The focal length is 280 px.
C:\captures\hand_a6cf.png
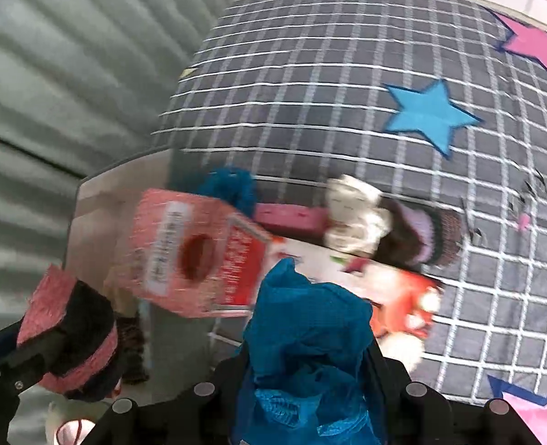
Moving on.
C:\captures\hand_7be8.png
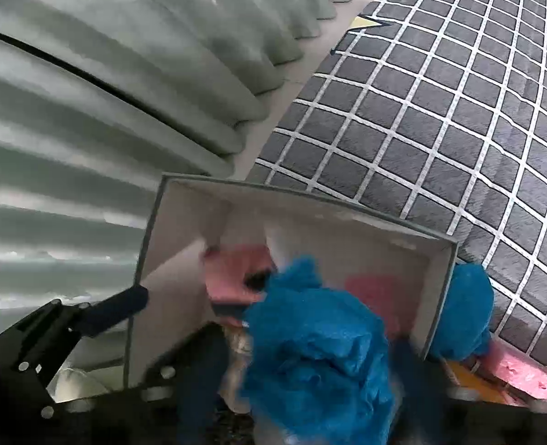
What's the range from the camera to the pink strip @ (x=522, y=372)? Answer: The range from the camera to the pink strip @ (x=522, y=372) is 12 centimetres.
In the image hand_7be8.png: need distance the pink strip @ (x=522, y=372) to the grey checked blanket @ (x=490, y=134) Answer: Taking depth into account, the pink strip @ (x=522, y=372) and the grey checked blanket @ (x=490, y=134) are 21 centimetres apart.
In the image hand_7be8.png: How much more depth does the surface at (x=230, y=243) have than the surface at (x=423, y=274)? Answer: Depth-wise, the surface at (x=230, y=243) exceeds the surface at (x=423, y=274) by 8 centimetres.
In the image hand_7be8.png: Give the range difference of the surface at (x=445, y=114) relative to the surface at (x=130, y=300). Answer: The depth of the surface at (x=445, y=114) exceeds that of the surface at (x=130, y=300) by 5 centimetres.
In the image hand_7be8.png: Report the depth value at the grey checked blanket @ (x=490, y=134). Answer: The range from the camera to the grey checked blanket @ (x=490, y=134) is 19 centimetres.
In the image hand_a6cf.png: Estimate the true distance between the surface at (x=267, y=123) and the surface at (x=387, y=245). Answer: The Euclidean distance from the surface at (x=267, y=123) to the surface at (x=387, y=245) measures 24 centimetres.
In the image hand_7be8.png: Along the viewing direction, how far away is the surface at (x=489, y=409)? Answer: The z-distance from the camera to the surface at (x=489, y=409) is 5 centimetres.
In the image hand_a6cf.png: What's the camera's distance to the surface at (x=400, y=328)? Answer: The z-distance from the camera to the surface at (x=400, y=328) is 19 centimetres.
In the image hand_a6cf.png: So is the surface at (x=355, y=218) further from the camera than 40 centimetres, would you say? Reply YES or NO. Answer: NO
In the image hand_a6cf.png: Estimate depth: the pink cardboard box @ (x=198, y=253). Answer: The pink cardboard box @ (x=198, y=253) appears at a camera distance of 17 centimetres.
